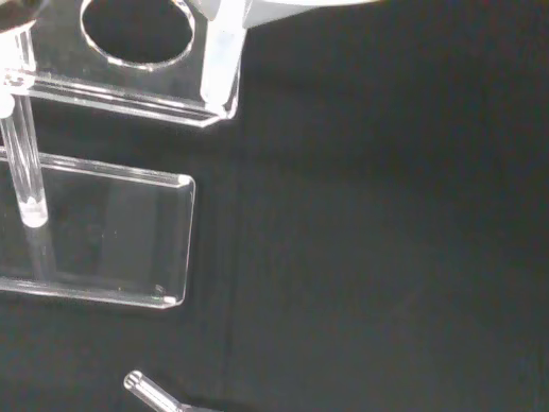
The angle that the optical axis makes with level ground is 57 deg.
